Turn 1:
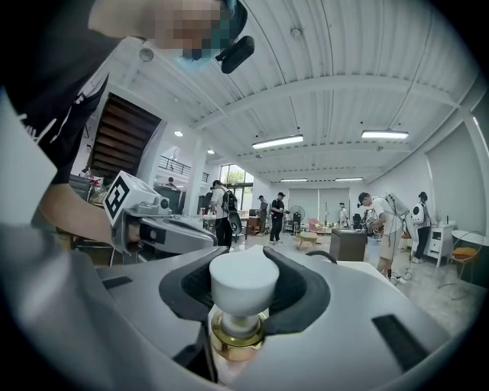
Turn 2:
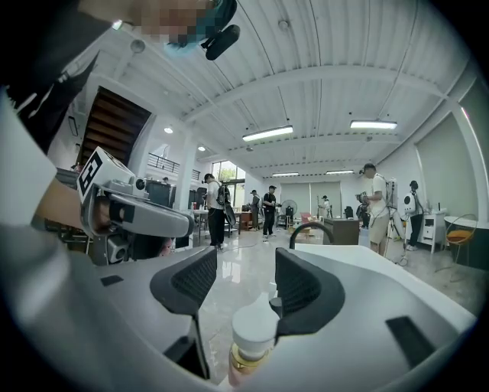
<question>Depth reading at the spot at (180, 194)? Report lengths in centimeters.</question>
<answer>226 cm or so.</answer>
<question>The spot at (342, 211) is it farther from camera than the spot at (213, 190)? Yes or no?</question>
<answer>Yes.</answer>
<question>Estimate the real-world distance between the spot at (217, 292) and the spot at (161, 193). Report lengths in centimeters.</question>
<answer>I'd say 211 cm.</answer>
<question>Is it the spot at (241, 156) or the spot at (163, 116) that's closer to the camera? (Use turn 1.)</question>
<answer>The spot at (163, 116).</answer>
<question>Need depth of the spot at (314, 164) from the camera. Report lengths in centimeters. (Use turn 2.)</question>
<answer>Estimated at 425 cm.</answer>
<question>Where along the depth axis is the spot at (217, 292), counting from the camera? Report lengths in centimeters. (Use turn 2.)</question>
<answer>Roughly 104 cm from the viewpoint.</answer>
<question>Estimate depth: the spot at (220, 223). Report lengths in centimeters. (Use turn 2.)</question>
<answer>Estimated at 238 cm.</answer>
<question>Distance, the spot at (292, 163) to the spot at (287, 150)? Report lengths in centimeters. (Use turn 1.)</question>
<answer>Somewhere around 104 cm.</answer>
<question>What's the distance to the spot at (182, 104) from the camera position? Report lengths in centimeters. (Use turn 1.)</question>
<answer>Its depth is about 180 cm.</answer>
